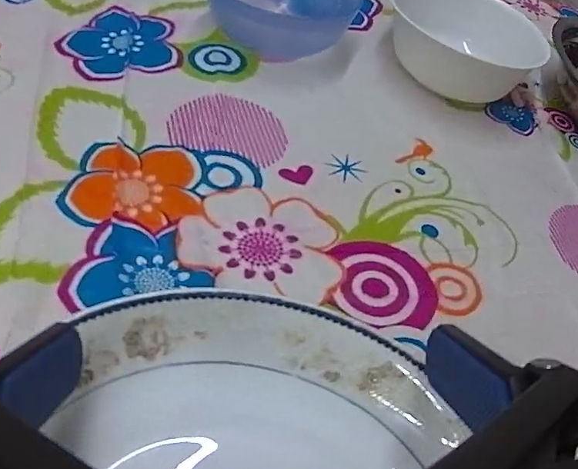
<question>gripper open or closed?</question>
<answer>Open, fingers wide apart</answer>
<question>What depth would a depth sensor at the camera report for point x=25, y=188?</question>
<answer>24.0 centimetres</answer>
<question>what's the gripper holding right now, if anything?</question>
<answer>It doesn't appear to be gripping anything, though a white plate with a patterned rim is in view between the fingers.</answer>
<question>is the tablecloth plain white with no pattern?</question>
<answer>No, it's printed with colorful flowers, circles and swirls.</answer>
